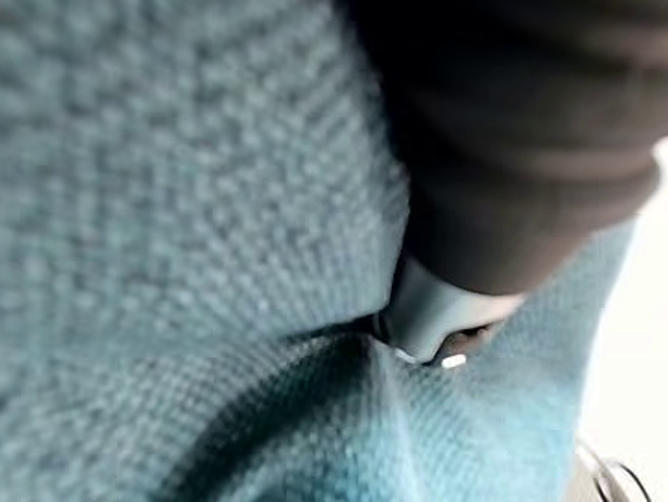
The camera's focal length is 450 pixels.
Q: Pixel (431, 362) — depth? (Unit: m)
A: About 0.090 metres
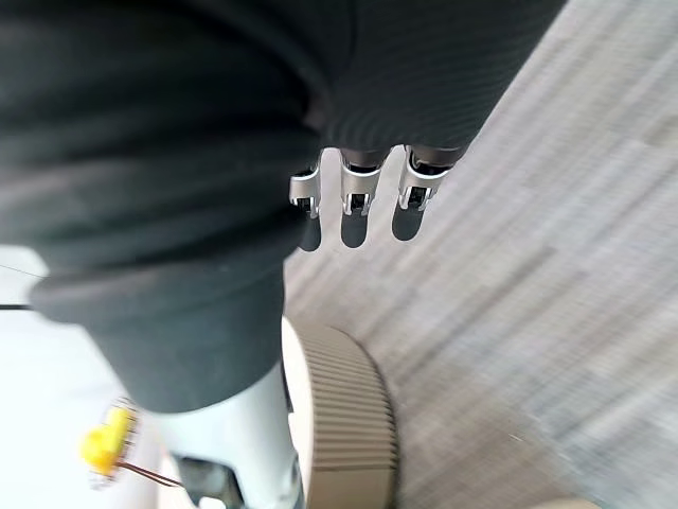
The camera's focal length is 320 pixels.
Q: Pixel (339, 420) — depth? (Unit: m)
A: About 0.594 metres
